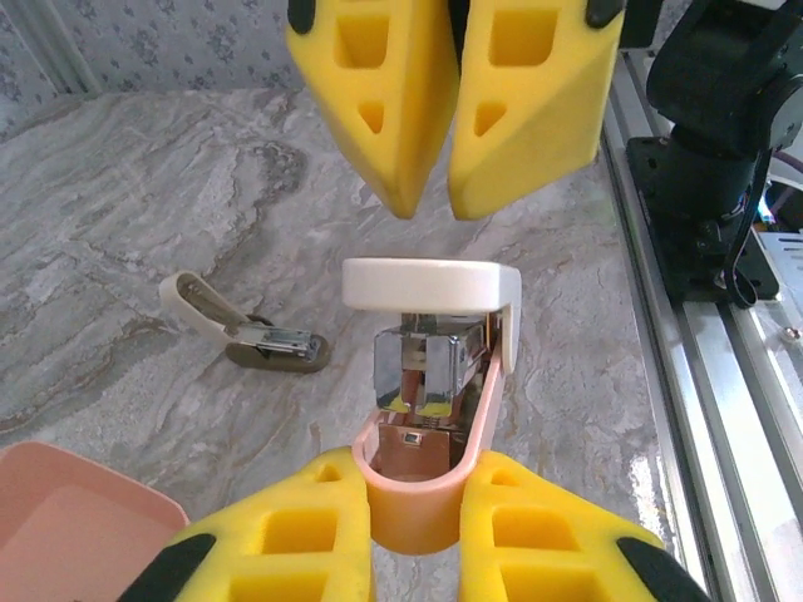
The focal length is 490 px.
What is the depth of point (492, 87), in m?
0.083
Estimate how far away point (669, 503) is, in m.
0.252
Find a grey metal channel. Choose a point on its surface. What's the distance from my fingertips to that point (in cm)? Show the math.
Where the fingertips would meet: pixel (414, 486), depth ~ 9.3 cm
Grey metal channel: pixel (729, 438), depth ~ 27.2 cm
Forward = object depth - fingertip depth = 27.2 - 9.3 = 17.9 cm
Right of the fingertips ~ 17.8 cm
Down from the fingertips ~ 4.1 cm
Total distance = sqrt(forward**2 + right**2 + down**2) = sqrt(17.9**2 + 17.8**2 + 4.1**2) = 25.6 cm
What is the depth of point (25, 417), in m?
0.323
